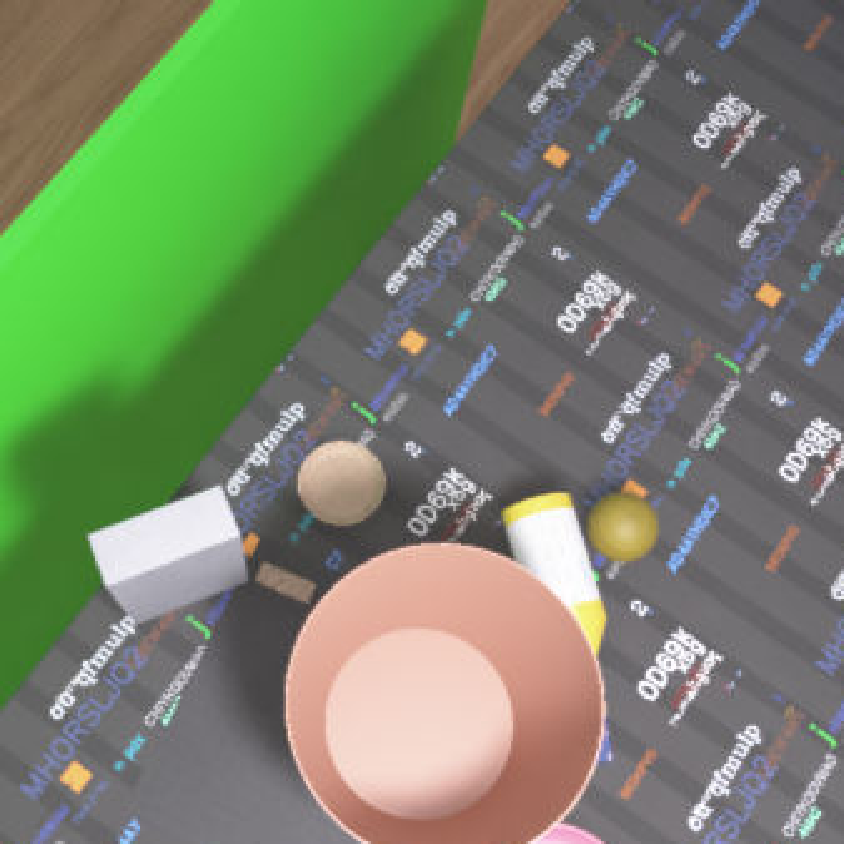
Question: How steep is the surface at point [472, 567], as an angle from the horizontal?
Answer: 85 deg.

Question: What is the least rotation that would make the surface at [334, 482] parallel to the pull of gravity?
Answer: 90 deg.

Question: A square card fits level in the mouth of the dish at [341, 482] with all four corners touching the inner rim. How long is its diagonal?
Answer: 3.2in.

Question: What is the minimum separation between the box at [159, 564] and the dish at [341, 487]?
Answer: 3.0in.

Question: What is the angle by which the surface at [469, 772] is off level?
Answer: 0 deg.

